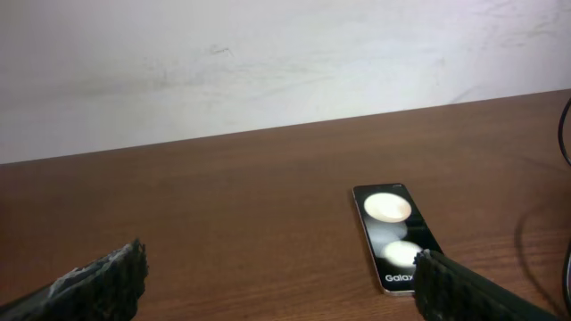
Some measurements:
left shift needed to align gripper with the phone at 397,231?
No.

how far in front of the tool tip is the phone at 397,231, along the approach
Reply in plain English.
For the fingertips to be even with the phone at 397,231, the arm must advance 18.8 centimetres.

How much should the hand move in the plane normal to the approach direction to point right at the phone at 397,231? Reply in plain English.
Aligning the claw with the phone at 397,231 in gripper coordinates takes 12.6 centimetres right and 14.2 centimetres down.

